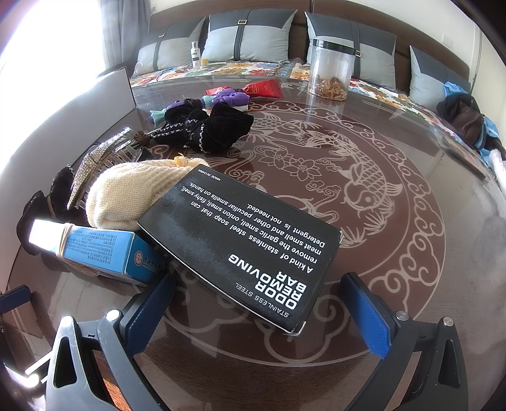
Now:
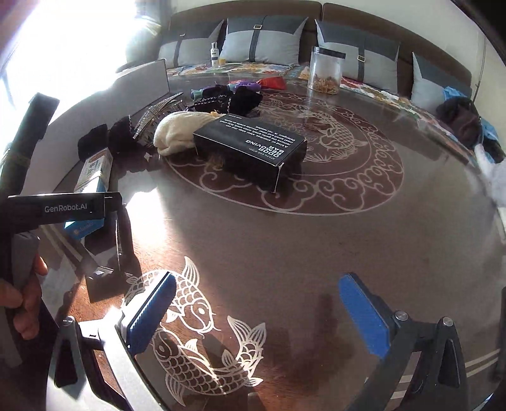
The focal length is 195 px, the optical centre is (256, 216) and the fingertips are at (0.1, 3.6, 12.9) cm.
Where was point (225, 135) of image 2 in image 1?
[191, 239]
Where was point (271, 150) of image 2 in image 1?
[281, 288]
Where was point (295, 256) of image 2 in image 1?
out of view
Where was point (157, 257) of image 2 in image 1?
out of view
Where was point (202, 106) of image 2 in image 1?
[164, 139]
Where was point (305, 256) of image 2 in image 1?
out of view
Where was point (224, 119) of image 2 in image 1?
[189, 185]
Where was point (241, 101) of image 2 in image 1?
[219, 130]
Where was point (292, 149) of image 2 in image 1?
[321, 276]
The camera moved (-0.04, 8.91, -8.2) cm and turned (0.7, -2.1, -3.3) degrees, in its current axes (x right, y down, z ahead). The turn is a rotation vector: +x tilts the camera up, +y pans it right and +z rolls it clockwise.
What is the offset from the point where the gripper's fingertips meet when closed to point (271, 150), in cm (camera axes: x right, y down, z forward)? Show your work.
In image 1: (281, 288)
Lens distortion: small
Without the rotation = (281, 288) rotated by (-0.7, 2.1, 3.3) degrees = (284, 293)
Disparity in y = 293 - 150 = 143 px
Pixels from centre = 293 - 216 = 77 px
Depth = (focal length * move down - pixels from centre * move ahead) / disparity = (195 * 8.91 - 77 * (-8.2)) / 143 = (1737.45 - (-631.4)) / 143 = 2368.85 / 143 = 16.6 cm
Right of the camera ~ 1.3 cm
Down from the camera ~ -5.9 cm
Offset = (right, down, depth) - fingertips = (1.3, -5.9, 16.6) - (0.1, 3.6, 12.9) = (1.2, -9.5, 3.7) cm
Between the fingers? no
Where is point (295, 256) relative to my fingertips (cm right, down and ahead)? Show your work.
In image 1: out of view, so can't triangulate
Estimated depth ~ 14.0 cm
Right of the camera = (x - centre x) * depth / focal length = (295 - 256) * 14.0 / 195 = 2.8 cm
Down from the camera = (y - centre y) * depth / focal length = (256 - 216) * 14.0 / 195 = 2.9 cm
Offset = (right, down, depth) - fingertips = (2.8, 2.9, 14.0) - (0.1, 3.6, 12.9) = (2.7, -0.7, 1.1) cm
Between the fingers? maybe
